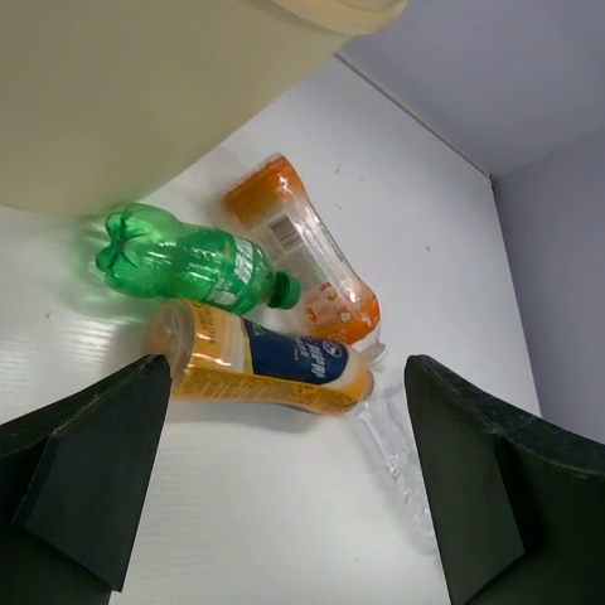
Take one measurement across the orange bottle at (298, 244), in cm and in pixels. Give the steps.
Real size ≈ 20.2 cm
Edge pixels: (251, 175), (376, 358)
Size in the image = √((376 − 251)² + (358 − 175)²) = 222 px
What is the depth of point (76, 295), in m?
0.316
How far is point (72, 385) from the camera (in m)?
0.299
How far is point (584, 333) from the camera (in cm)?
82.3
